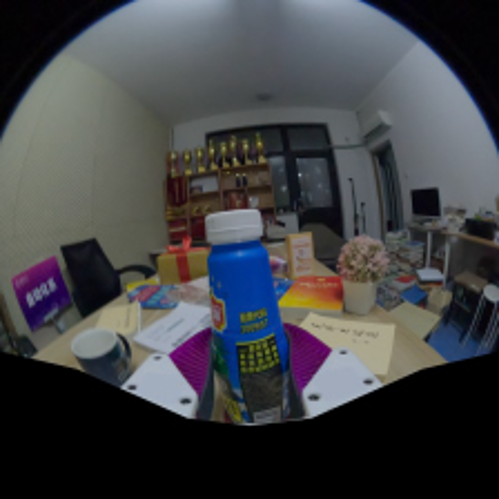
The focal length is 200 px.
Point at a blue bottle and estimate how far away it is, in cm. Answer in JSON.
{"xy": [250, 346], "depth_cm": 9.8}
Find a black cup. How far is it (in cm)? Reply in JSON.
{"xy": [99, 346], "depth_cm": 16.9}
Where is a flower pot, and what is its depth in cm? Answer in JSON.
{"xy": [359, 299], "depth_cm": 35.5}
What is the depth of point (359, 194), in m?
3.142
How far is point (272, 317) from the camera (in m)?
0.104
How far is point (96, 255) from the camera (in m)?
1.272
